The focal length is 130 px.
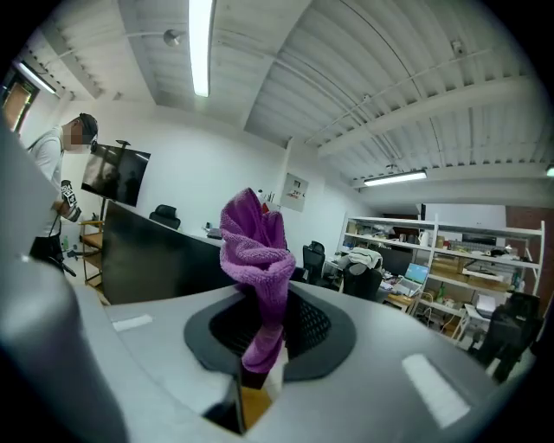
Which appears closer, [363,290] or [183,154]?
[363,290]

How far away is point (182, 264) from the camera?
19.9 centimetres

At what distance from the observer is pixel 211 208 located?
5.824ft

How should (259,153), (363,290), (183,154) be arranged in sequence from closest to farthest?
(363,290), (183,154), (259,153)

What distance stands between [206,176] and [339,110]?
200.6cm

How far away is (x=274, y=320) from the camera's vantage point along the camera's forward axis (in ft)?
0.286

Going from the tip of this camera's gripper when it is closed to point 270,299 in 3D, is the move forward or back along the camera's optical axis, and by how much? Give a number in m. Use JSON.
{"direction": "back", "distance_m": 0.028}

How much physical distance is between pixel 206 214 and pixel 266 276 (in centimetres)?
196.1

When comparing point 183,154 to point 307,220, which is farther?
point 307,220

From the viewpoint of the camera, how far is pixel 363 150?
6.041 ft

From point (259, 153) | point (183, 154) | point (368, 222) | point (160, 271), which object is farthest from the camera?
point (368, 222)

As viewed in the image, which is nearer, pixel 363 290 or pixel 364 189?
pixel 363 290

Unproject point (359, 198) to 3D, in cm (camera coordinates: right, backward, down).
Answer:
(215.4, -306.0, -54.0)

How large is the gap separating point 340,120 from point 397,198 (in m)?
2.123

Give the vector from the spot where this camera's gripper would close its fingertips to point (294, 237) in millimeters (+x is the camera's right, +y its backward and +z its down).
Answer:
(304, -2065, 256)

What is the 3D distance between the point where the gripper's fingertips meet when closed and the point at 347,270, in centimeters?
140.4

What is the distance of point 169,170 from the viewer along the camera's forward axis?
4.873 ft

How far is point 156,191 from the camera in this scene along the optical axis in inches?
56.35

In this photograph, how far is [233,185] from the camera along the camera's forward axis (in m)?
1.879

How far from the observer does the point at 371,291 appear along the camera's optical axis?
3.182 feet

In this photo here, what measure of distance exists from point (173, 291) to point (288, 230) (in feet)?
6.414

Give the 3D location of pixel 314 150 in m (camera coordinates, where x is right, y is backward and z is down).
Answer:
(0.703, -2.231, -1.296)

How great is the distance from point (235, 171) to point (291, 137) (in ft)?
3.877

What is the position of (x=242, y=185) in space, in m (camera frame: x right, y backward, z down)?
(-0.526, -1.939, -0.518)

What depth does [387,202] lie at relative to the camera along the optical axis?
8.508 ft

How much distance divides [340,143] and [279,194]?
1.257 metres

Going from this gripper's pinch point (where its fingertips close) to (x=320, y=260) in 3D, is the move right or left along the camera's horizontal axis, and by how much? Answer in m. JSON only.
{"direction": "right", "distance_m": 0.614}
